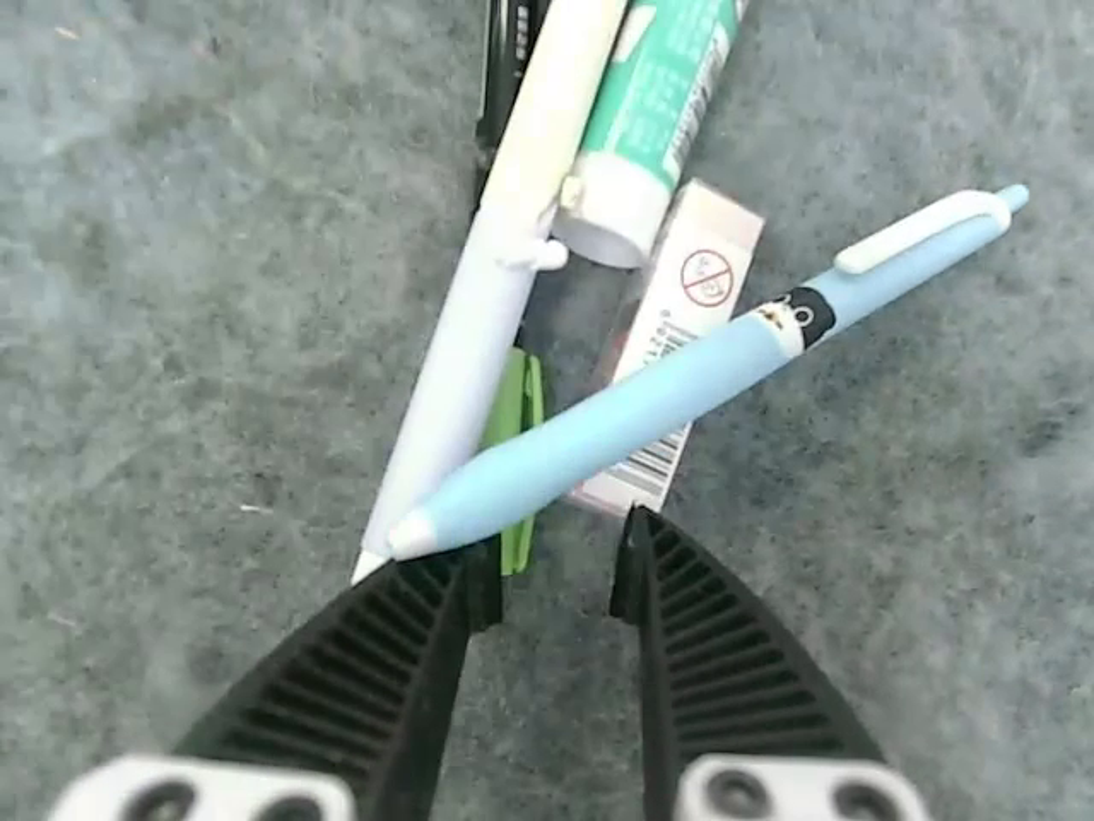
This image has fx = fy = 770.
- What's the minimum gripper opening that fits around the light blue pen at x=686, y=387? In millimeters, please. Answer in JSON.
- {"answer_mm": 11}
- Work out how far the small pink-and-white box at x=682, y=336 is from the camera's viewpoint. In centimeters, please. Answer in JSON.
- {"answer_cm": 12.7}
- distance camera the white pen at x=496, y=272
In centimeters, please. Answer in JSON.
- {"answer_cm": 11.7}
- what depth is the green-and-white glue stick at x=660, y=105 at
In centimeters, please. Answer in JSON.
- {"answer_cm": 12.5}
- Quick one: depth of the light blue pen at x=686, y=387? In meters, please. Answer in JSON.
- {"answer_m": 0.118}
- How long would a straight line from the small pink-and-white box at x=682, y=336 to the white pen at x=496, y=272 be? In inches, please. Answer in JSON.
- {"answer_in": 1.3}
